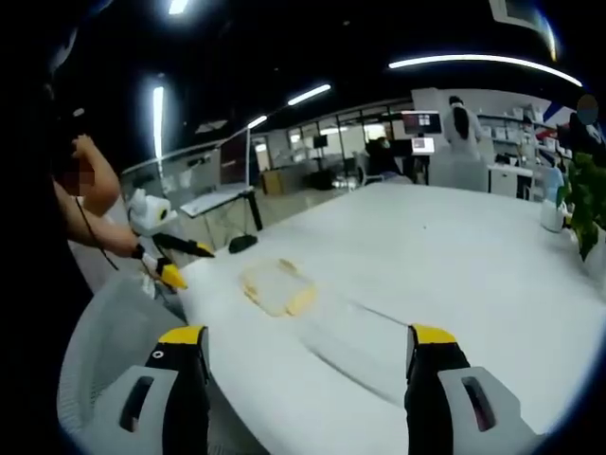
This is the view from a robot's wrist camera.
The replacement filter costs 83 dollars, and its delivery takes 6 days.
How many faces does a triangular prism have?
A triangular prism has five faces.

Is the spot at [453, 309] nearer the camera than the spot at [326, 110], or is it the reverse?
spot at [453, 309]

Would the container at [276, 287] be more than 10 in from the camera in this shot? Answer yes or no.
yes

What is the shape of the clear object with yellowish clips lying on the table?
It is roughly rectangular with rounded corners.

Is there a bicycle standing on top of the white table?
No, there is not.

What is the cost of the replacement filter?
The replacement filter costs 83 dollars.

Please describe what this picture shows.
The picture shows a wide-angle view of a white table in an office or laboratory space, with yellow-tipped gripper jaws in the foreground, a clear container with yellowish clips on the table, and people in the background.

